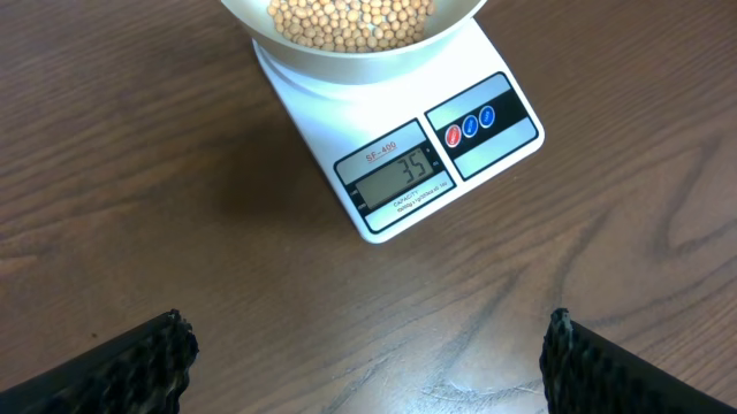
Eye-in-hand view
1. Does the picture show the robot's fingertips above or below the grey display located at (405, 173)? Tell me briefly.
In the picture, the robot's fingertips are below the grey display located at (405, 173).
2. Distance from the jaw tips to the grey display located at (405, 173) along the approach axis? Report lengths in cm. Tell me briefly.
The grey display located at (405, 173): 17 cm.
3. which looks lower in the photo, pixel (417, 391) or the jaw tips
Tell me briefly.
Pixel (417, 391) is lower in the photo.
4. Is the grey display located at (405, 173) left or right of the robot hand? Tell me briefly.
Should be right.
